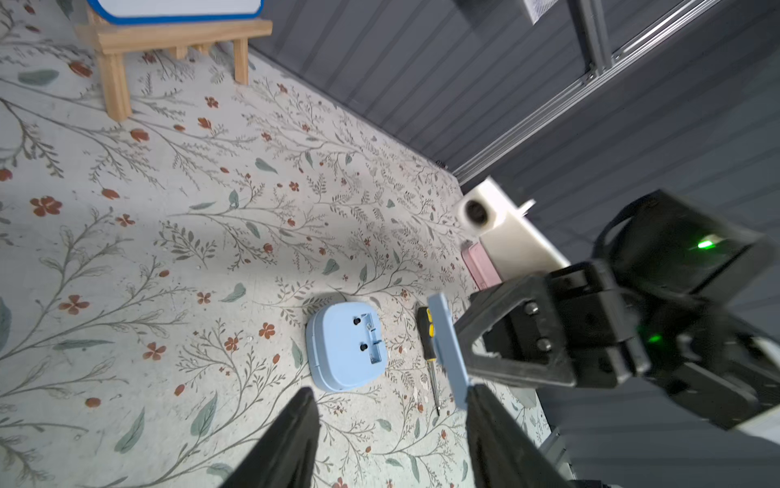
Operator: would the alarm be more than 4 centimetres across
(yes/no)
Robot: Yes
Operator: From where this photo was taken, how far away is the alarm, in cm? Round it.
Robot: 30
